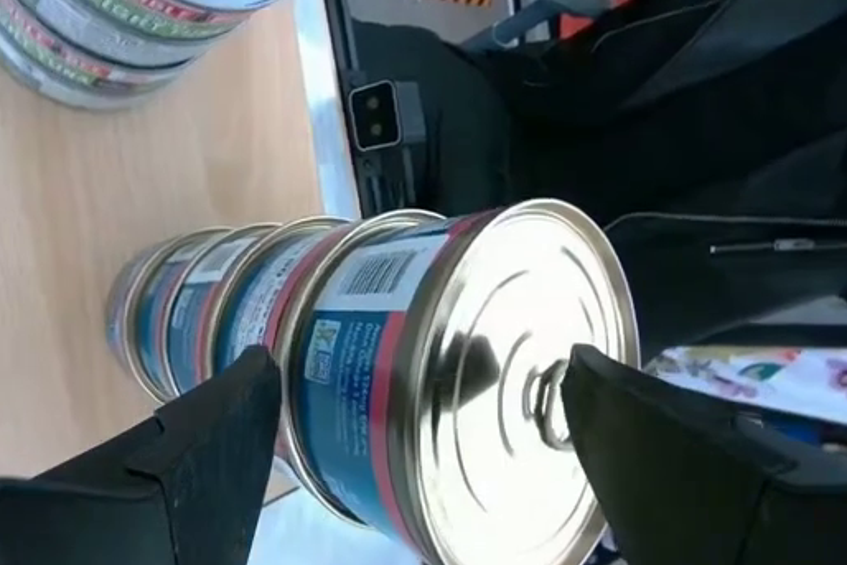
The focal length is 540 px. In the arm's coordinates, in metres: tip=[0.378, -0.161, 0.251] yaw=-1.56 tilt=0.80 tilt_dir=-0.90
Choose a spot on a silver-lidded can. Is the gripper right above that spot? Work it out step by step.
Silver-lidded can: pixel (177, 10)
Where the gripper would land: (420, 375)
Error right in the image ≈ -0.028 m
Error up in the image ≈ 0.106 m
Image right, in the arm's axes = (cos(yaw), sin(yaw)) = (cos(-1.56), sin(-1.56)) = (0.011, -1.000)
Image up, in the arm's axes = (-sin(yaw), cos(yaw)) = (1.000, 0.011)
Move = error right * image right + error up * image up = -0.028 * (0.011, -1.000) + 0.106 * (1.000, 0.011) = (0.106, 0.029) m
Goal = tip + move = (0.378, -0.161) + (0.106, 0.029) = (0.484, -0.132) m
Length of the move = sqrt(0.106^2 + 0.029^2) = 0.110 m
Lined up (within 0.02 m)? 0.110 >= 0.02, so no
